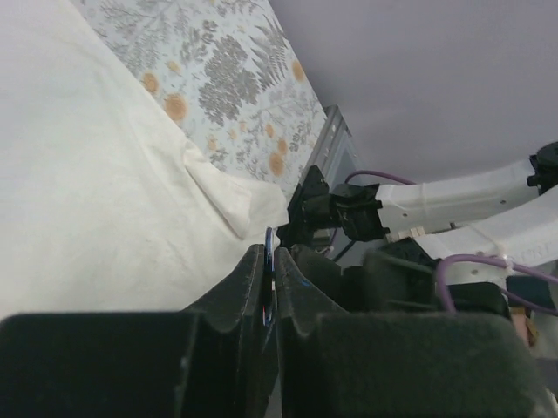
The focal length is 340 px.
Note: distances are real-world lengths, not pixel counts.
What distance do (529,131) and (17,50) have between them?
2.680 feet

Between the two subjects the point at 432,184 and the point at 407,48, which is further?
the point at 407,48

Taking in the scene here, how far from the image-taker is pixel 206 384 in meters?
0.033

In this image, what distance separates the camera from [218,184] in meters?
0.429

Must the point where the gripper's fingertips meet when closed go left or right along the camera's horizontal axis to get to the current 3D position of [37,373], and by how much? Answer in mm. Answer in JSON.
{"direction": "left", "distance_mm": 20}

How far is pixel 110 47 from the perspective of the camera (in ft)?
1.145

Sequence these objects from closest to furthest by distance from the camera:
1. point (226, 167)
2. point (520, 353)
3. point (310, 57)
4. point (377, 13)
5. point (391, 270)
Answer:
1. point (520, 353)
2. point (391, 270)
3. point (226, 167)
4. point (377, 13)
5. point (310, 57)

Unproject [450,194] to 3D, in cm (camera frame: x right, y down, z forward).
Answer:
(24.0, -2.4, 45.7)

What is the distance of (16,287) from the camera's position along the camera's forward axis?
26.1cm

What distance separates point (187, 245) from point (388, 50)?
52.2 cm

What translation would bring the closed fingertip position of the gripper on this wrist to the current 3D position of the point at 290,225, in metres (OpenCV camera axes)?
(0.032, 0.003, 0.419)

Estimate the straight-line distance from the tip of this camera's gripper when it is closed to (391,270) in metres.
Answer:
0.137

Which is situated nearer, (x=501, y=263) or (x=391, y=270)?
(x=391, y=270)

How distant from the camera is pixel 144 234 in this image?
0.355m

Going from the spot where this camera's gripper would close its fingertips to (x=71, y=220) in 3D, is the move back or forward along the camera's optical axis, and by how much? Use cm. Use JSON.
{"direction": "forward", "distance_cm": 15.1}

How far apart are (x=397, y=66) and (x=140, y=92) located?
19.74 inches

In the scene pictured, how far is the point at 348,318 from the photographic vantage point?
3.4 centimetres

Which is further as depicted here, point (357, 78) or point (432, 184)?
point (357, 78)

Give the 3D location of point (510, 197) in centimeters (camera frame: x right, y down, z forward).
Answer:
(29.9, -1.9, 42.5)

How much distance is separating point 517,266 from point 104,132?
428 mm

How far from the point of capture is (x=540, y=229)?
0.336 metres

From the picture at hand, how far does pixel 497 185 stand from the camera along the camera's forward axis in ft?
1.404

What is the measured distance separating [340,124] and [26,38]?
619 mm

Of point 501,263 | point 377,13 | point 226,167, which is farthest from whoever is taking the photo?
point 377,13

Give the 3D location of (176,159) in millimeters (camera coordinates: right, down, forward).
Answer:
(-109, -60, 389)

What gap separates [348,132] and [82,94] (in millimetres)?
613

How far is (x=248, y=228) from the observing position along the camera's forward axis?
460 millimetres
